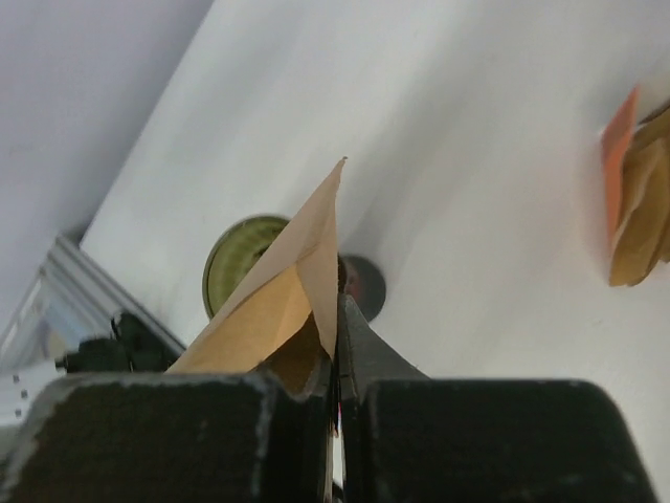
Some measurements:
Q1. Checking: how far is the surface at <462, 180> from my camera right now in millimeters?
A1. 471 mm

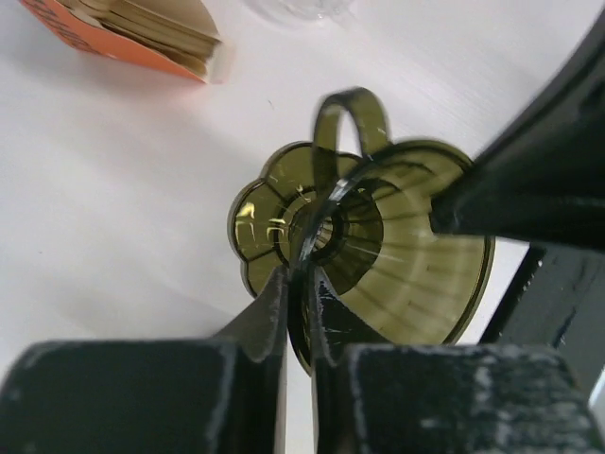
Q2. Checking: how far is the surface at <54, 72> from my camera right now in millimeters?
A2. 344 mm

